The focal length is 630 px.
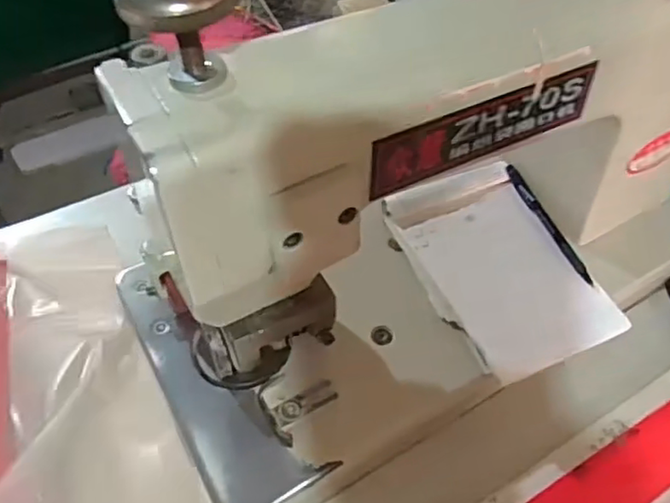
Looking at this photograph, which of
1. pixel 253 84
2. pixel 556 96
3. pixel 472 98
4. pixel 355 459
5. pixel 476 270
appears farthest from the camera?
pixel 476 270

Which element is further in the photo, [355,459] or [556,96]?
[355,459]

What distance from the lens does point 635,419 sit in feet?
1.635

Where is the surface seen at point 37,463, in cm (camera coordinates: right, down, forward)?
(-17.1, 12.2, 38.3)

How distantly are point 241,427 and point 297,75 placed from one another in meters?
0.251

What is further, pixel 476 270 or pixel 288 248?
pixel 476 270

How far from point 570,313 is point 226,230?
0.320 meters

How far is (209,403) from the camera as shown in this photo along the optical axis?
45.8cm

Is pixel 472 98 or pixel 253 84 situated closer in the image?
pixel 253 84

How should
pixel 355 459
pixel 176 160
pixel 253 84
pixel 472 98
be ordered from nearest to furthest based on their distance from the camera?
pixel 176 160, pixel 253 84, pixel 472 98, pixel 355 459

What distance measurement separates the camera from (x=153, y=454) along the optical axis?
477 millimetres

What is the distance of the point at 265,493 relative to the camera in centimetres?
42.6

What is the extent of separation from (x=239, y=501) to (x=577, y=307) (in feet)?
0.987

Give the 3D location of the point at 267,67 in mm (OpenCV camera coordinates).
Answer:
(-34, -94, 317)

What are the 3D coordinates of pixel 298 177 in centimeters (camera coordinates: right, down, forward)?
(-1.7, -3.7, 31.0)

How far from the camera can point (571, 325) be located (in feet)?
1.649

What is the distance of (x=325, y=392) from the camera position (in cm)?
46.4

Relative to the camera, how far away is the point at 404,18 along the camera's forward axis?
1.151ft

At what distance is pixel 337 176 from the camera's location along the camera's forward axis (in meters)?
0.327

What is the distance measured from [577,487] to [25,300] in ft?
1.480

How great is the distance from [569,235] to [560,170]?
6.0 centimetres

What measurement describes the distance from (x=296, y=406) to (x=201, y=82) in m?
0.250

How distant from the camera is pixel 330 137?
0.306 m
